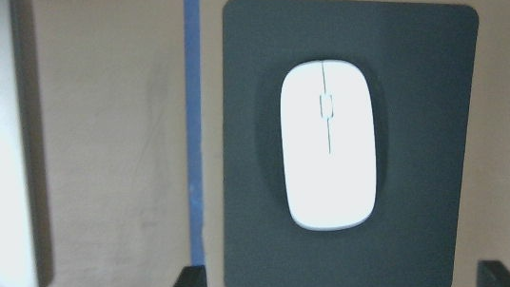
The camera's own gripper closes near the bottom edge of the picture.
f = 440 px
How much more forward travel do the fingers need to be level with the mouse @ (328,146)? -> 0.116 meters.
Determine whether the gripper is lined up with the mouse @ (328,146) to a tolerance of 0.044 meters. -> Yes.
